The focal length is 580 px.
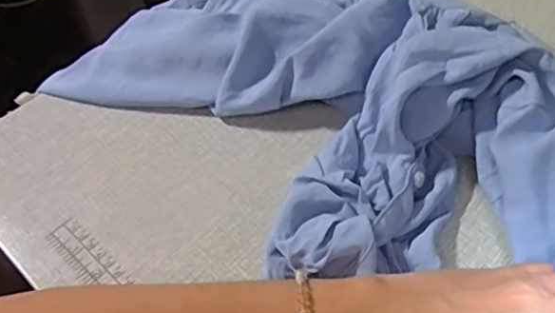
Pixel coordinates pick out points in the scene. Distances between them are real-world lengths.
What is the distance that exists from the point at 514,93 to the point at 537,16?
0.156 m

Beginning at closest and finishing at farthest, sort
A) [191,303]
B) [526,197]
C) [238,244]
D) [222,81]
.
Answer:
[191,303]
[526,197]
[238,244]
[222,81]

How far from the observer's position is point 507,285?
30.4cm

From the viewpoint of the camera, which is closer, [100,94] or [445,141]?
[445,141]

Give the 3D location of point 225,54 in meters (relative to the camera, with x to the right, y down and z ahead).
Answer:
(-0.039, -0.077, 0.437)

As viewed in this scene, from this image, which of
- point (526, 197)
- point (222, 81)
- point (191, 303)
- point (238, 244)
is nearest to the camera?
point (191, 303)

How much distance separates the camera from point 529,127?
1.209ft

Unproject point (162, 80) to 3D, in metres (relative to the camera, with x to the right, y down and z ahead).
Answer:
(-0.089, -0.060, 0.455)

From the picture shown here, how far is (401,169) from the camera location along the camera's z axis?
0.384 m

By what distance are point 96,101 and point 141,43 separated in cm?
5.9

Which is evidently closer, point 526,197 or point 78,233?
point 526,197

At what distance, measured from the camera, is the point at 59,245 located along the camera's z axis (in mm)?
396

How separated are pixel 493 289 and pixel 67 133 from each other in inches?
12.79

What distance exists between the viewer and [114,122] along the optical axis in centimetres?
45.9

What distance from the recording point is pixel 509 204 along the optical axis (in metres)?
0.363

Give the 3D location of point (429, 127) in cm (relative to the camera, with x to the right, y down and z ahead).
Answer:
(10.4, -2.0, 39.2)

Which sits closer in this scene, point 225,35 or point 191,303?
point 191,303

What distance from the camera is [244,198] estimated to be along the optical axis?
1.340 ft

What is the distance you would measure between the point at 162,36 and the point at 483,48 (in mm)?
249

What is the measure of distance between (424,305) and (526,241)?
9.2 cm

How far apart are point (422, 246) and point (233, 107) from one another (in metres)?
0.172

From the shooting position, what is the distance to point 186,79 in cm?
44.9
